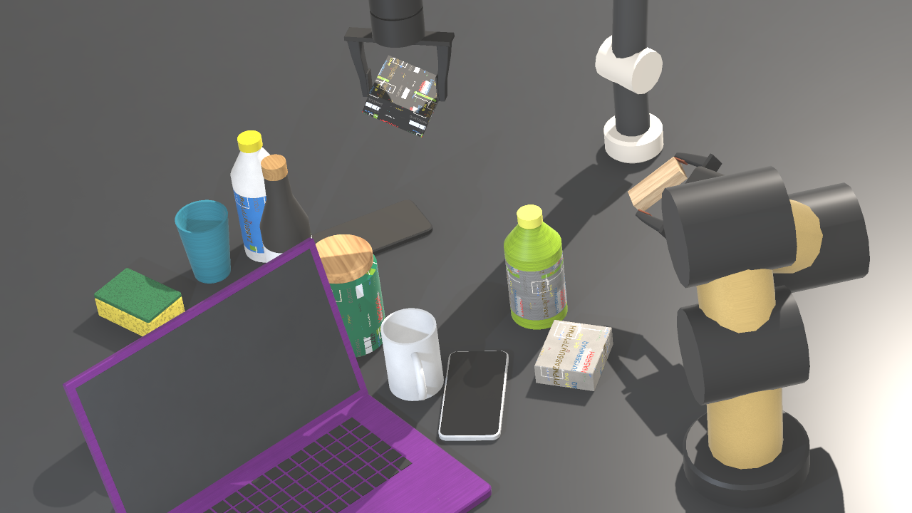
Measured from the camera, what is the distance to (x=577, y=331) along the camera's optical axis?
3.04 metres

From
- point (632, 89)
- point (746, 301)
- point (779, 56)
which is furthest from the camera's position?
point (779, 56)

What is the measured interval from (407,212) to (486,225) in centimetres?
10.7

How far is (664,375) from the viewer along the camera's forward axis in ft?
9.86

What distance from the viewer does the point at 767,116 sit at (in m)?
3.38

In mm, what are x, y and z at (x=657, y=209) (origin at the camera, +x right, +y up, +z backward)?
(257, 61, -3250)

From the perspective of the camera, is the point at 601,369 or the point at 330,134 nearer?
the point at 601,369

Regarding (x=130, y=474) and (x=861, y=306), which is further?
(x=861, y=306)

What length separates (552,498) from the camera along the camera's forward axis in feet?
9.40

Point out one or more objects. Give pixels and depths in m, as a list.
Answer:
- mug (412, 354): 2.963 m
- cup (206, 239): 3.166 m

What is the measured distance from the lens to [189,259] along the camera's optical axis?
3206 millimetres

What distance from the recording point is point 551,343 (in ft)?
9.93

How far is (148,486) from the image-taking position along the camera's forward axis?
2.86 m

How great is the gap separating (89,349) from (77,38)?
699 mm

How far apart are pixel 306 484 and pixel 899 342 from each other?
72.2cm

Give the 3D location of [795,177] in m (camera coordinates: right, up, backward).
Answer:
(0.437, 0.101, -3.272)

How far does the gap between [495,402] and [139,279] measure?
50.6 cm

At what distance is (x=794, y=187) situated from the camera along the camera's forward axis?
325.8cm
